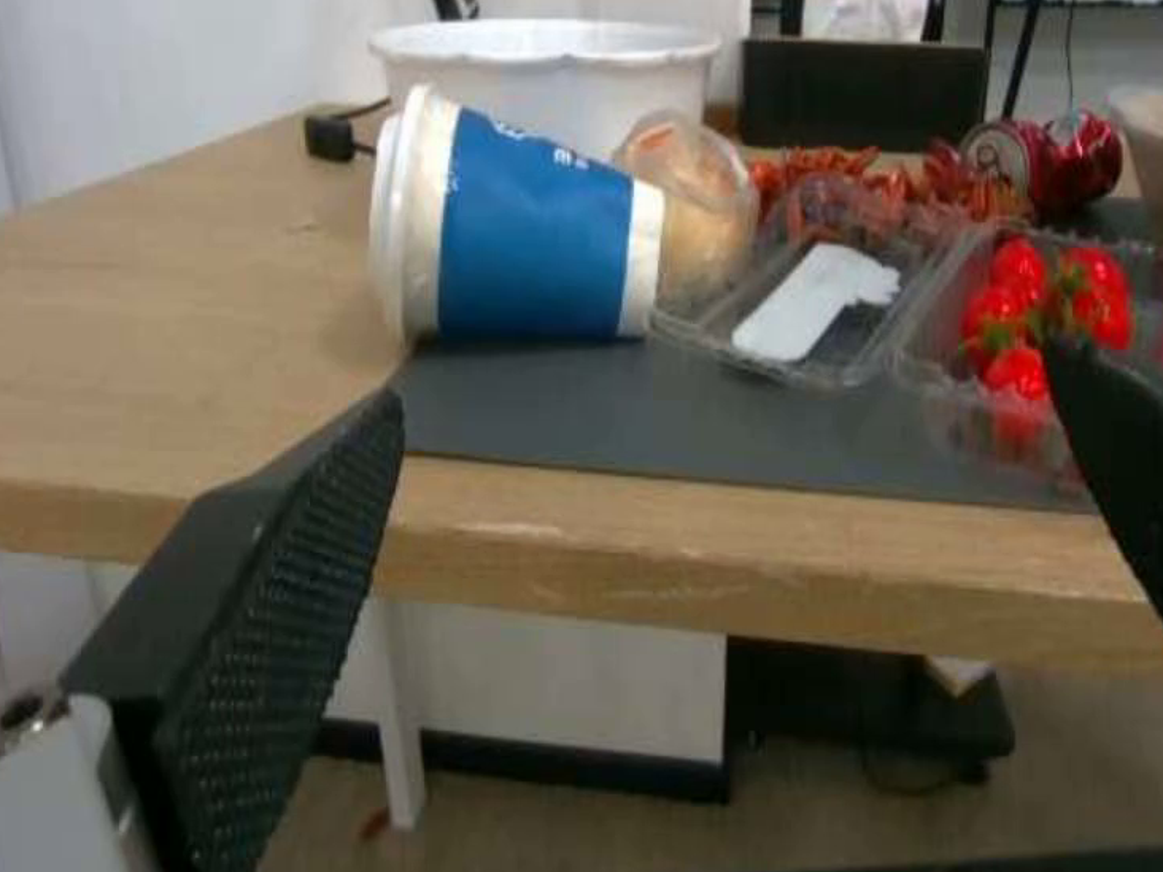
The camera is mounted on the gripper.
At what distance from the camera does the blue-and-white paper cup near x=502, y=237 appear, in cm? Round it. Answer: Approximately 31 centimeters.
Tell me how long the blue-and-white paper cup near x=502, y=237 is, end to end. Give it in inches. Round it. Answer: Roughly 5 inches at its longest.
